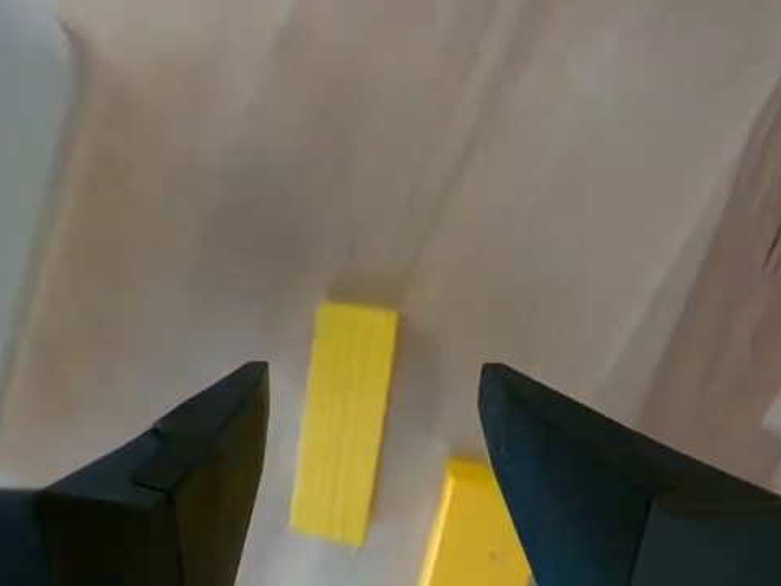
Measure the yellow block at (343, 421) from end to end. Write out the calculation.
Actual size ≈ 7.4 cm
Edge pixels: (328, 537), (359, 307)
Size in the image = √((359 − 328)² + (537 − 307)²) = 232 px
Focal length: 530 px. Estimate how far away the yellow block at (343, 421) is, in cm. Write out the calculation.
Distance = focal length × actual size ÷ size in the image = 530 × 7.4 ÷ 232 = 16.9 cm
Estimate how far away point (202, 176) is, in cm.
16.9
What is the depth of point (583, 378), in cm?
15.8
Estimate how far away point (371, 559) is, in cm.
17.5
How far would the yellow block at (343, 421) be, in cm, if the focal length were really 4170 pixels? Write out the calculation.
Distance = focal length × actual size ÷ size in the image = 4170 × 7.4 ÷ 232 = 133.0 cm
